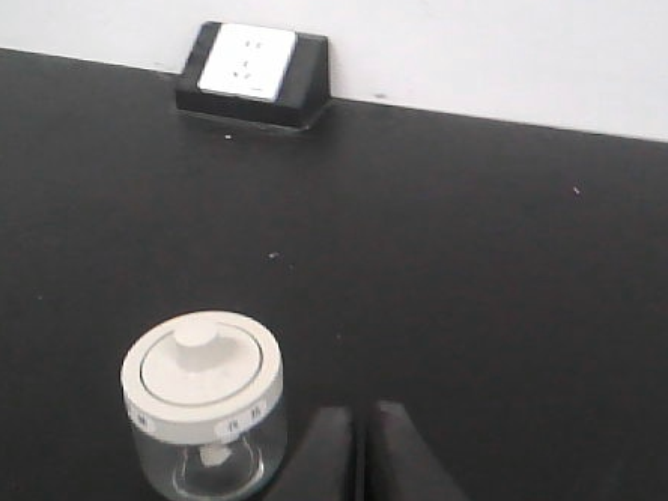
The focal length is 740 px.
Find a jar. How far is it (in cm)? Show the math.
Pixel: (203, 373)
Opposite edges: (130, 418), (281, 401)
Apparent size = √((281 − 130)² + (418 − 401)²) = 152 px
Actual size ≈ 7.3 cm
Depth = focal length × actual size / apparent size = 740 × 7.3 / 152 = 35.5 cm
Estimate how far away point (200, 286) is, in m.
0.559
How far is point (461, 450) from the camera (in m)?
0.435
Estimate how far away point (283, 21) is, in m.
0.803
